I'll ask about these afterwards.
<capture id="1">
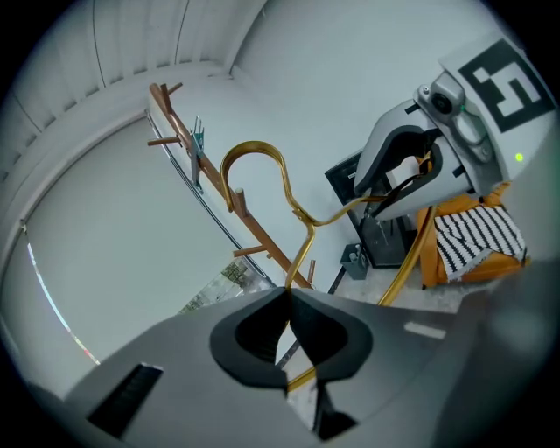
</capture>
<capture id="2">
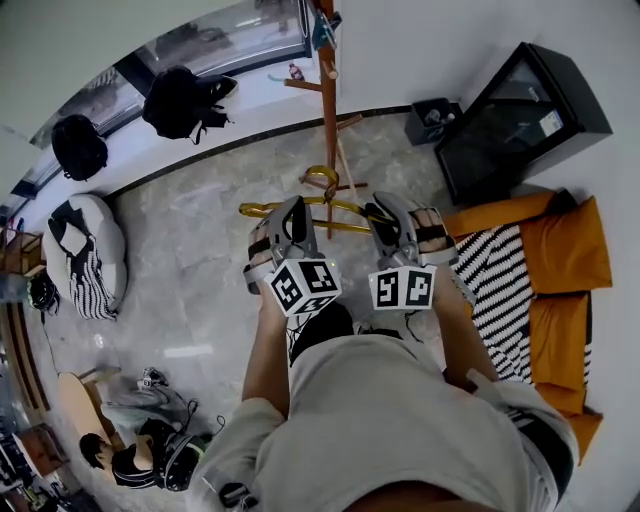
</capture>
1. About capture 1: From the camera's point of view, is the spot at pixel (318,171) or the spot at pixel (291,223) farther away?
the spot at pixel (318,171)
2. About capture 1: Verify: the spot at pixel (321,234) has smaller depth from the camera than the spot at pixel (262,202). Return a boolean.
false
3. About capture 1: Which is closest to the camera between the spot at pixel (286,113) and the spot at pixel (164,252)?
the spot at pixel (164,252)
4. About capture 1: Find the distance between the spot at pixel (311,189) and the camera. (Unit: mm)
roughly 1314 mm
